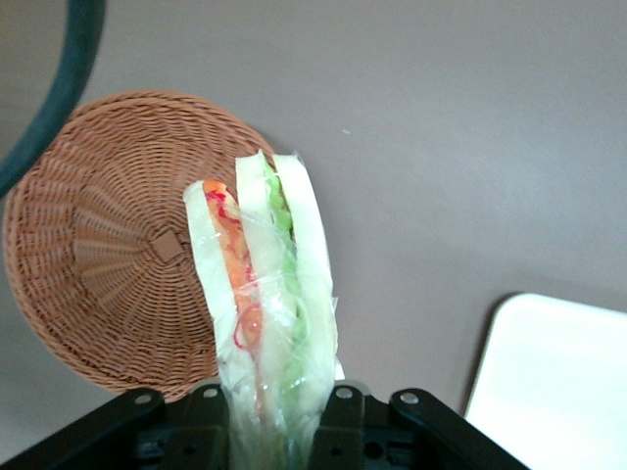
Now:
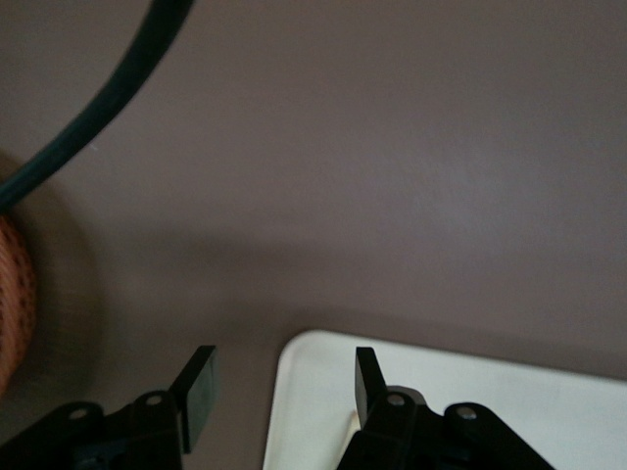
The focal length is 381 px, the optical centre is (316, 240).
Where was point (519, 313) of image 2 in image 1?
out of view
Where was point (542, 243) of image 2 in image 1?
out of view
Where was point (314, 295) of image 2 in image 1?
[523, 266]
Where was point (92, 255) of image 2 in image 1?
[335, 223]
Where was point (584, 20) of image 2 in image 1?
out of view
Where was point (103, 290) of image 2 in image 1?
[342, 253]
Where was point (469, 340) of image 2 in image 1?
out of view
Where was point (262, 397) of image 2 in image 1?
[468, 347]
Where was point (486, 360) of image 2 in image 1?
out of view
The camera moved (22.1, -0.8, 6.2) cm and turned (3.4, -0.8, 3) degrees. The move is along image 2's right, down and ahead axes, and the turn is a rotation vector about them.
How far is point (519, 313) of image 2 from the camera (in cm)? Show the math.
Match in image 1: out of view, so can't triangulate
Depth by eye: about 31.4 cm
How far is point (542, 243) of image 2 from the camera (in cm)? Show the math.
Match in image 1: out of view, so can't triangulate
Depth by eye: about 31.0 cm
